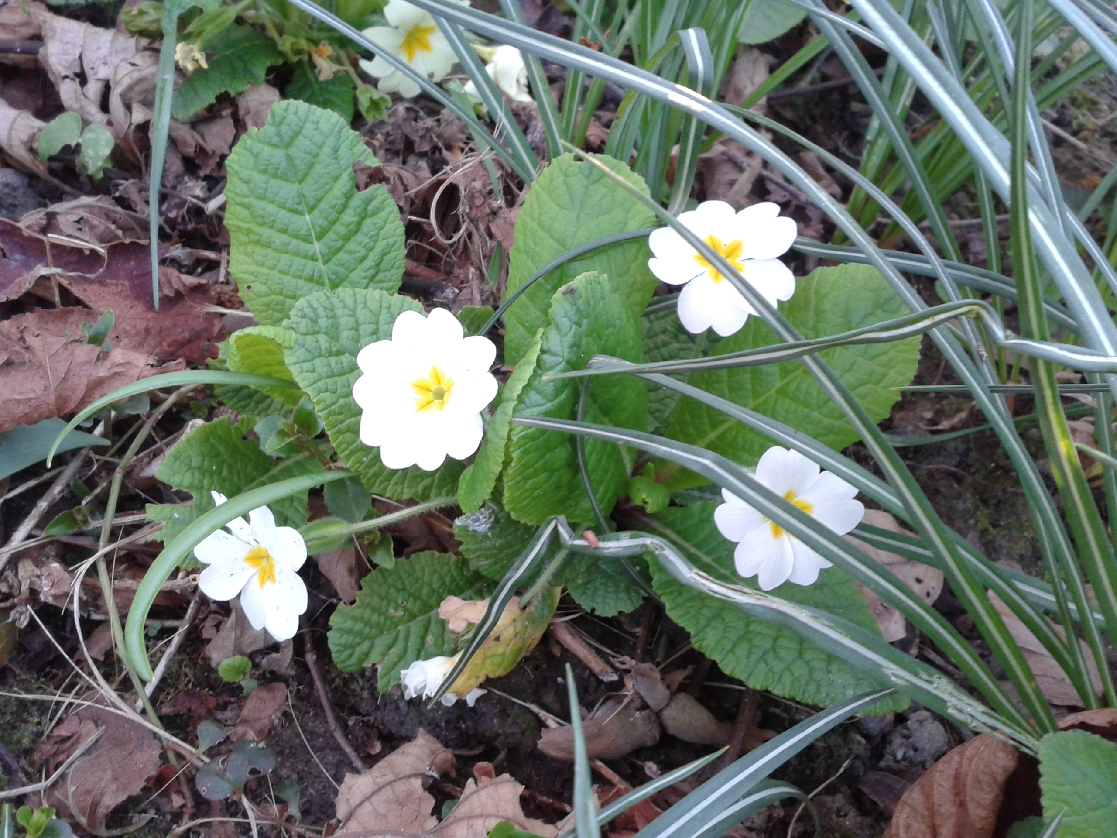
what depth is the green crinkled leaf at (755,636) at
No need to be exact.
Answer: The camera is 210 mm from the green crinkled leaf at (755,636).
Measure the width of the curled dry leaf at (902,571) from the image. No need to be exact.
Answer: 20 mm, roughly.
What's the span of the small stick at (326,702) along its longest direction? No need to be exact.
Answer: It's about 33 mm long.
